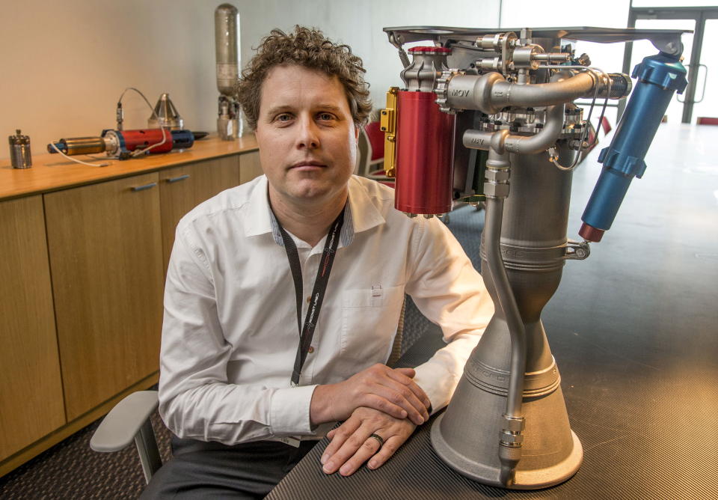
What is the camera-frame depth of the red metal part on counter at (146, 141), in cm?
271.1
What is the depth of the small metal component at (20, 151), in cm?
230.9
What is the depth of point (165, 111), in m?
3.061
